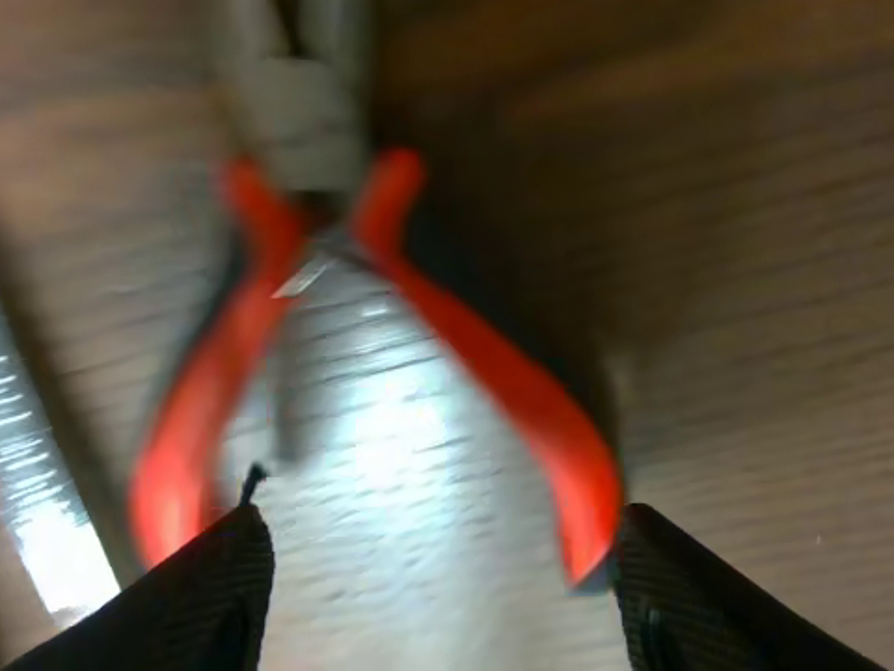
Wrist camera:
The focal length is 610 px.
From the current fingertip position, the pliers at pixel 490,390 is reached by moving 0.007 m right, 0.029 m up and 0.002 m forward.
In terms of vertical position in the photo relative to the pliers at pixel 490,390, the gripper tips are further down.
